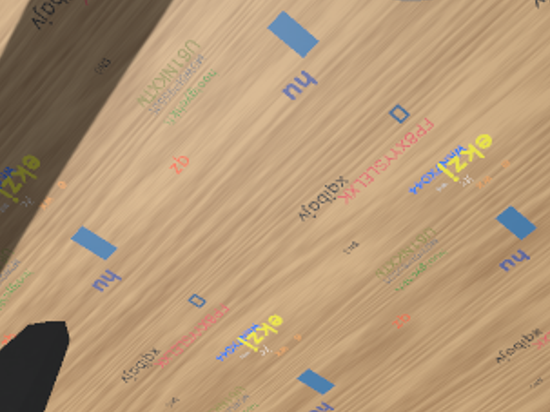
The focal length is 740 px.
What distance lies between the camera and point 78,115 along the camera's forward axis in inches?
16.15

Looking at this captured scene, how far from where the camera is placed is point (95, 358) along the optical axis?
515 mm

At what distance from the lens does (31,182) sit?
43.6cm

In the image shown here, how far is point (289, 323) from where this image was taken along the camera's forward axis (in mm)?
493

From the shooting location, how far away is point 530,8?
1.197 feet
